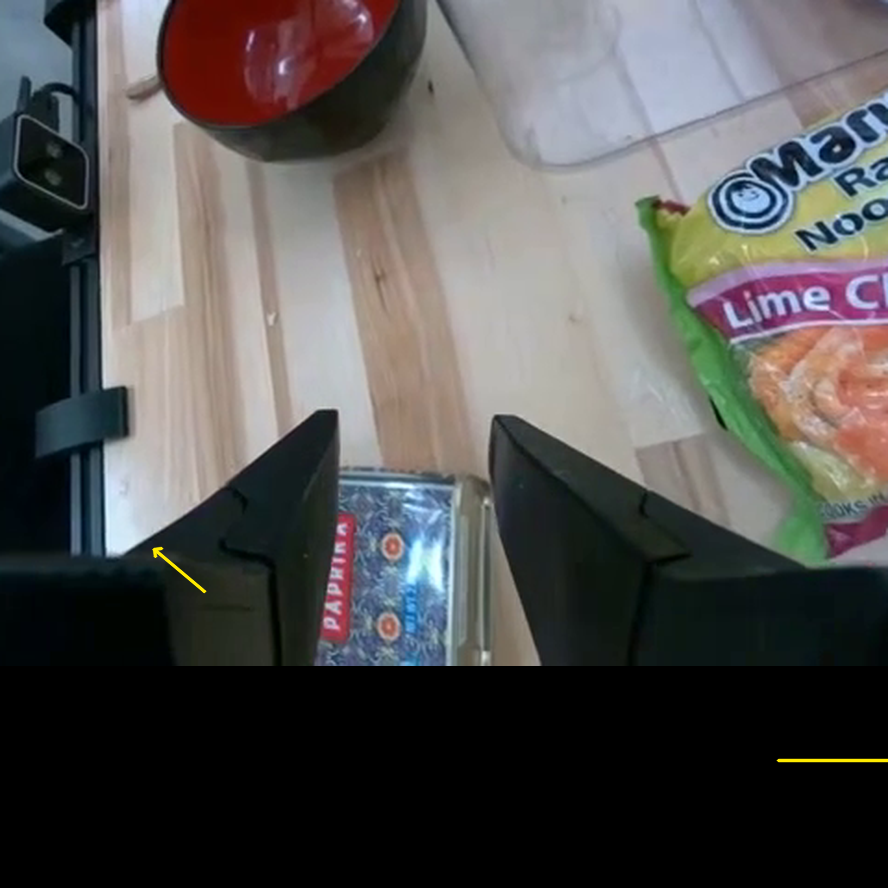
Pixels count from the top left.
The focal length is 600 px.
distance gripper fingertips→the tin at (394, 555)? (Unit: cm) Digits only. 8.7
